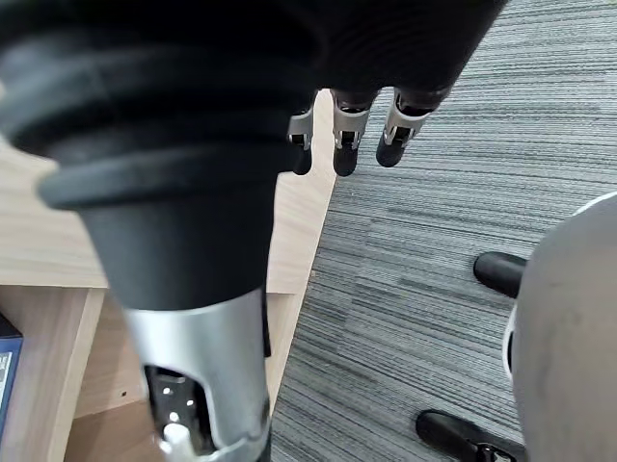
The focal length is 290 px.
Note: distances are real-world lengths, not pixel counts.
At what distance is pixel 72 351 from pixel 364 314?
49.5 centimetres

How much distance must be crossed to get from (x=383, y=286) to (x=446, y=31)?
58.3 cm

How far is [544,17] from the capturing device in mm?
526

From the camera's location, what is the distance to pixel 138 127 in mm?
45

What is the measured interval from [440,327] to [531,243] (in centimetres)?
21.4

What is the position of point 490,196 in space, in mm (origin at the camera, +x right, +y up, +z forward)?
(354, 84, 538)

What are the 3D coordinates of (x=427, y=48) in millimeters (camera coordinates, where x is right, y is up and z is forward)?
(29, 44, 66)

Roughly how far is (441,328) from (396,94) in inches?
20.72

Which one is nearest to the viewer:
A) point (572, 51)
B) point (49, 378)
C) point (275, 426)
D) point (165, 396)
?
point (165, 396)

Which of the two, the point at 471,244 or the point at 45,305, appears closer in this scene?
the point at 45,305

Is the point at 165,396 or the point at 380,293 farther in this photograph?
the point at 380,293

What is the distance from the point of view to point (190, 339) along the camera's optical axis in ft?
0.18

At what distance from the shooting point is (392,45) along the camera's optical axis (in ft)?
0.21

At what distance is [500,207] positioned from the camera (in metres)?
0.53

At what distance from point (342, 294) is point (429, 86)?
1.944 feet

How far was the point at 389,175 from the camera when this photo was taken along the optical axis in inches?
25.19

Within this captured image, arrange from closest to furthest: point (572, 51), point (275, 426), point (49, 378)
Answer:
point (49, 378) < point (572, 51) < point (275, 426)

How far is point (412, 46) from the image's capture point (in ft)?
0.21

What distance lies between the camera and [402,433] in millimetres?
548

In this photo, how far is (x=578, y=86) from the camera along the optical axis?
1.599ft

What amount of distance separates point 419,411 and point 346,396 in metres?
0.14

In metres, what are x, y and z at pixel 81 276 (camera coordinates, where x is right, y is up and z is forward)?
(-0.198, -0.032, 0.262)

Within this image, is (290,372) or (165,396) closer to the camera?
(165,396)
